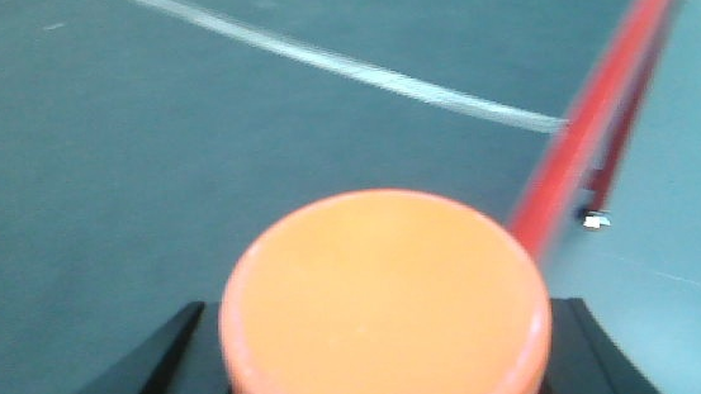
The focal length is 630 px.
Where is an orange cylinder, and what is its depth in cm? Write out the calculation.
Pixel: (385, 317)
Edges: (222, 342), (548, 342)
Apparent size = 548 − 222 = 326 px
Physical size ≈ 4.5 cm
Depth = focal length × physical size ÷ apparent size = 630 × 4.5 ÷ 326 = 8.7 cm
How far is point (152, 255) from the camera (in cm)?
51.1
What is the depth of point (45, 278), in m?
0.495
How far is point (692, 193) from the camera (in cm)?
196.5
